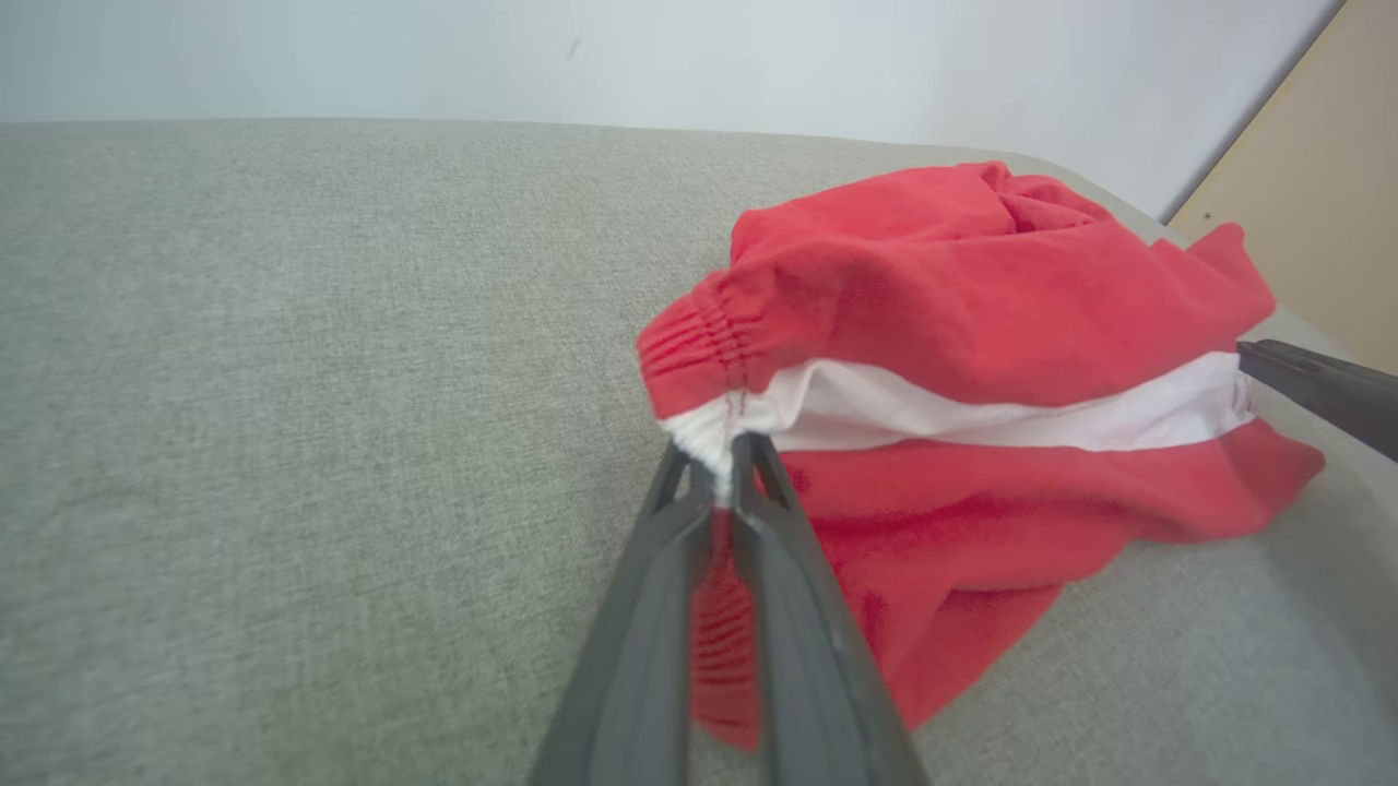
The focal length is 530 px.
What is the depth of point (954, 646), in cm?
13.9
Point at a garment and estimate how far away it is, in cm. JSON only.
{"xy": [987, 380], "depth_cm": 12.1}
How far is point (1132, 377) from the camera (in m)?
0.15
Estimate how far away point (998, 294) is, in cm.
12.6
